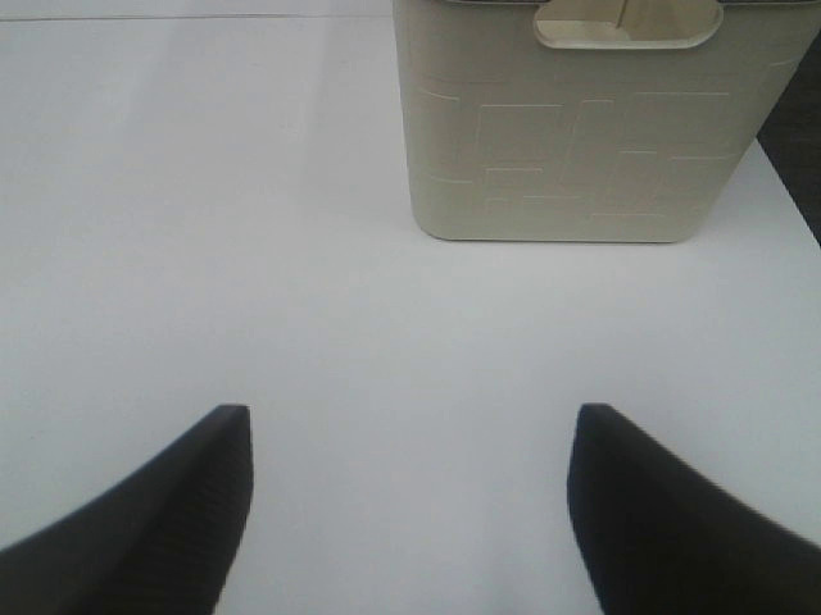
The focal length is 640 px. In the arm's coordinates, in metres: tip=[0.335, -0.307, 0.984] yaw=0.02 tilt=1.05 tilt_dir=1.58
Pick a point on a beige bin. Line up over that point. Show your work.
Beige bin: at (590, 128)
Spot straight below the gripper: below the image
Gap right in the image ≈ 0.112 m
Gap up in the image ≈ 0.256 m
Image right, in the arm's axes = (cos(yaw), sin(yaw)) = (cos(0.02), sin(0.02)) = (1.000, 0.020)
Image up, in the arm's axes = (-sin(yaw), cos(yaw)) = (-0.020, 1.000)
Move = gap right × image right + gap up × image up = 0.112 × (1.000, 0.020) + 0.256 × (-0.020, 1.000) = (0.107, 0.258) m
Target = tip + move = (0.335, -0.307) + (0.107, 0.258) = (0.442, -0.049) m
Distance to move = √(0.107² + 0.258²) = 0.279 m
Already lined up (within 0.02 m)? 0.279 ≥ 0.02, so no
